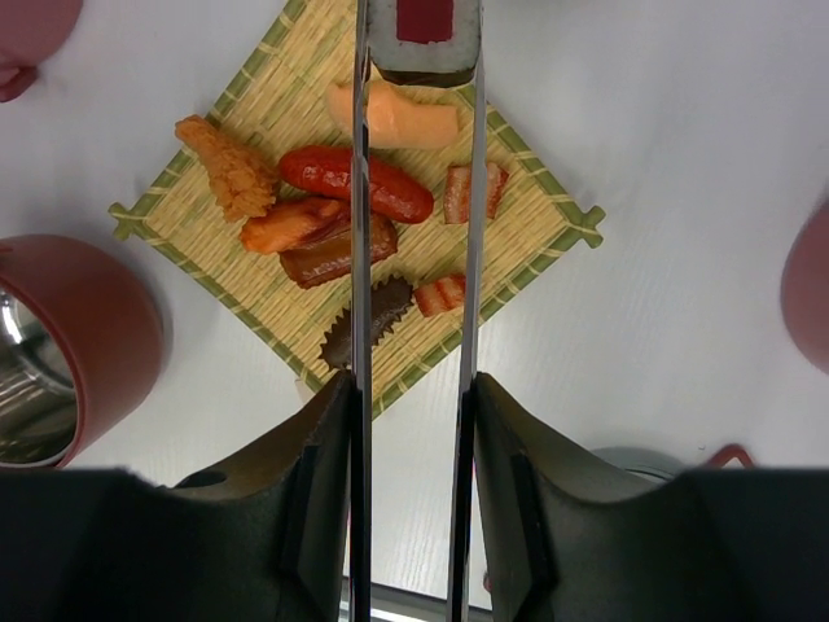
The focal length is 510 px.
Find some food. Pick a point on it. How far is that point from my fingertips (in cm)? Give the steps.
Where the fingertips would meet: pixel (413, 382), depth ≈ 14.9 cm
Food: pixel (242, 178), depth ≈ 28.3 cm
Forward = object depth − fingertip depth = 28.3 − 14.9 = 13.4 cm
Right of the fingertips ≈ -9.7 cm
Down from the fingertips ≈ -9.7 cm
Straight-line distance = √(forward² + right² + down²) = √(13.4² + (-9.7)² + (-9.7)²) = 19.2 cm
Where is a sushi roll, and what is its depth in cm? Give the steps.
Pixel: (424, 42)
Edge pixels: (369, 44), (479, 44)
Size in pixels = 479 − 369 = 110 px
Real size ≈ 4.0 cm
Distance from the camera = focal length × real size ÷ size in pixels = 510 × 4.0 ÷ 110 = 18.5 cm
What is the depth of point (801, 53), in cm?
26.7
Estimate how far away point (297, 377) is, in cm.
36.5
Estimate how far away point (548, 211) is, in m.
0.294
